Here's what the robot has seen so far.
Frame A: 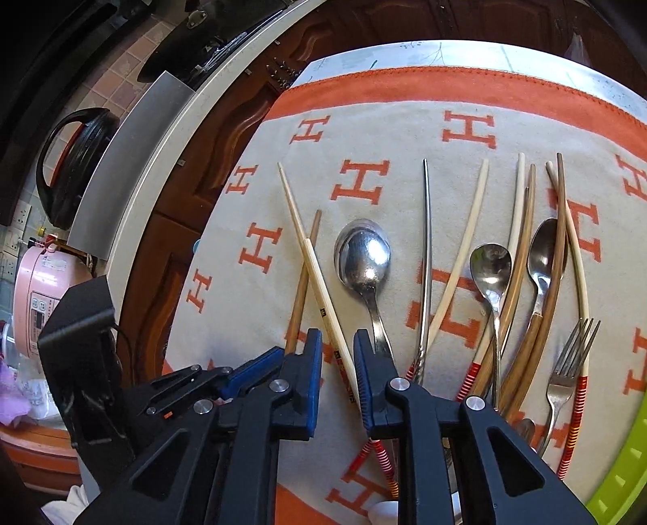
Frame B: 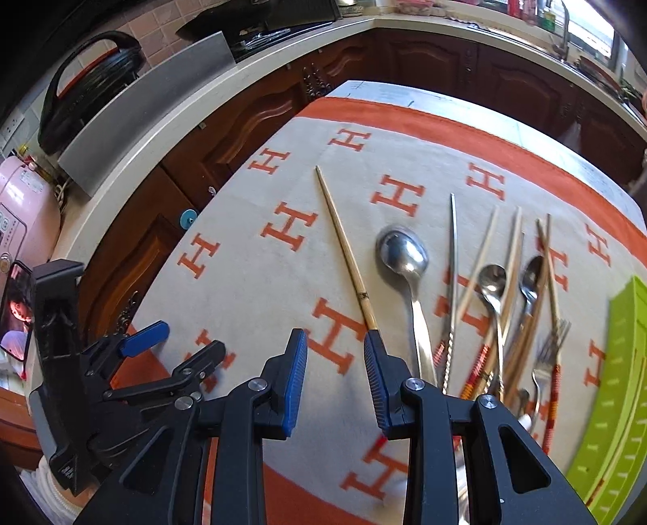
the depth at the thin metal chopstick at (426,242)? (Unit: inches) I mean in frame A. approx. 5.8 inches
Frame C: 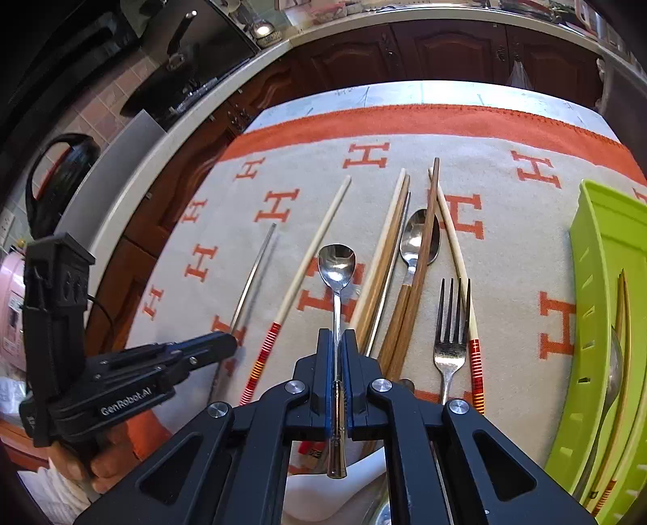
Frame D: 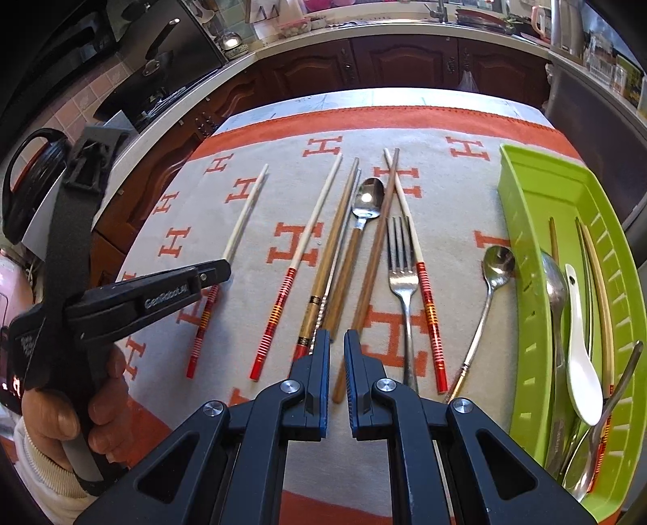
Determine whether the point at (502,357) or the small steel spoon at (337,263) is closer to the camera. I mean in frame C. the point at (502,357)
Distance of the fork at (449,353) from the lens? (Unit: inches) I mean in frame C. approx. 5.2 inches
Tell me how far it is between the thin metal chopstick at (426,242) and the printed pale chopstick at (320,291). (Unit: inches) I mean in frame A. approx. 3.0 inches
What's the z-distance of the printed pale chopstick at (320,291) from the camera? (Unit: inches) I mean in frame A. approx. 6.5 inches
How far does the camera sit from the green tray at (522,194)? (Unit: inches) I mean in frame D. approx. 5.1 inches
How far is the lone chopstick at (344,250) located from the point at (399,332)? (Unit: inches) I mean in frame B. approx. 3.2 inches
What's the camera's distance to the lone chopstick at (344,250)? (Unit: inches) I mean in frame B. approx. 8.3 inches
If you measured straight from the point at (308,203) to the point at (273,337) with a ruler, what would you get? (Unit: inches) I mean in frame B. approx. 5.3 inches
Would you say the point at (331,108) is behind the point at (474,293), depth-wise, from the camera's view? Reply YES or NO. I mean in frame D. YES
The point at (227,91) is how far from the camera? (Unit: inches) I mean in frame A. approx. 13.0 inches
